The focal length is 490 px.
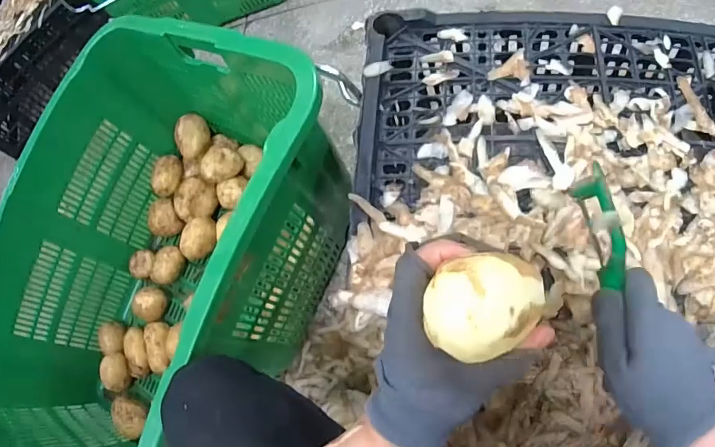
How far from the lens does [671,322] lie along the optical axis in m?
0.248

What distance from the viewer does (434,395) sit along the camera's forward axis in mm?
259

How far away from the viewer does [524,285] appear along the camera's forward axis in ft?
0.782

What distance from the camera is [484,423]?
616 millimetres

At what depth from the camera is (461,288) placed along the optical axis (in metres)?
0.229

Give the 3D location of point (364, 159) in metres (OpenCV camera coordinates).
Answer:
(0.006, -0.067, 0.520)

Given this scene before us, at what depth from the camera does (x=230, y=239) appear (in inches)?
18.02

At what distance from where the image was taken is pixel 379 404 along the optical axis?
0.278m

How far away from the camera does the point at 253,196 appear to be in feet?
1.522

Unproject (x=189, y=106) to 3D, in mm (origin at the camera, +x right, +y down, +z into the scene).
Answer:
(-310, -210, 834)

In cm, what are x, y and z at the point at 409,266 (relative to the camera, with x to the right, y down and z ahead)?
(2.8, 2.3, 25.9)

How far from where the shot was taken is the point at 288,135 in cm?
47.5
